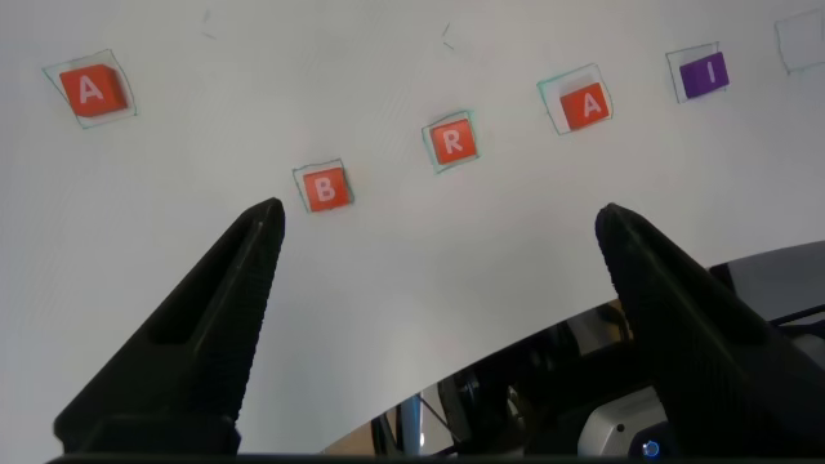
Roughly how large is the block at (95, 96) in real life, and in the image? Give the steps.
True size ~ 3.3 cm
Endpoints: (87, 67), (100, 114)
Apparent size = sqrt((100 - 87)**2 + (114 - 67)**2) = 49 px
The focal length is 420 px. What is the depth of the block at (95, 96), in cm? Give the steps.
Distance from the camera = focal length * true size / apparent size = 420 * 3.3 / 49 = 28.3 cm
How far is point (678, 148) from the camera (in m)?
0.374
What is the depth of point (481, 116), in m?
0.346
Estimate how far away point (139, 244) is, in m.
0.321
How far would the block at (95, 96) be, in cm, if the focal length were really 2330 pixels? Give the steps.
Distance from the camera = focal length * true size / apparent size = 2330 * 3.3 / 49 = 156.9 cm
